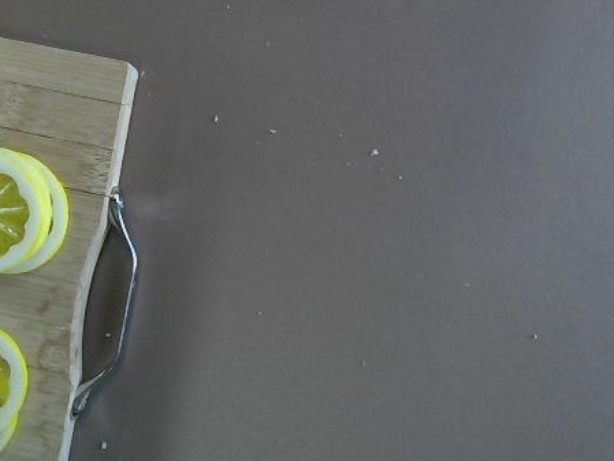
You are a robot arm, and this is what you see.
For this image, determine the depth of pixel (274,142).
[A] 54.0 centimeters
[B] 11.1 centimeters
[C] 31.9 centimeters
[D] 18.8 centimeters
C

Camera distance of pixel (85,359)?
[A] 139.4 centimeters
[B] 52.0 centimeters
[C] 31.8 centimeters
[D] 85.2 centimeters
C

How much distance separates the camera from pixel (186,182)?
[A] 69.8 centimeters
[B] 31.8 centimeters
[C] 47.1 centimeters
B

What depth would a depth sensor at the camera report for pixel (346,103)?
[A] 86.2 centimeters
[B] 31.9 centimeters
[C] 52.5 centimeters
B

